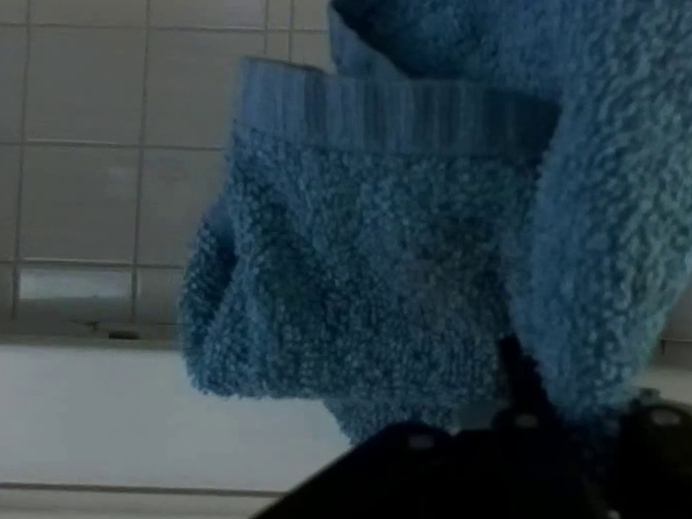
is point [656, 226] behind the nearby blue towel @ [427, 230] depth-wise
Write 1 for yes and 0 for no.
0

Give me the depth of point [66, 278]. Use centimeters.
~72.6 centimeters

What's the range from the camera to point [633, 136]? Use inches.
~4.5 inches

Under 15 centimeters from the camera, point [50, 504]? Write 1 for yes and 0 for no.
0

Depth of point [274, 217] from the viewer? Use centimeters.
~16.1 centimeters

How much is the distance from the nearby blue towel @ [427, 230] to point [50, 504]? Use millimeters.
~285 millimeters

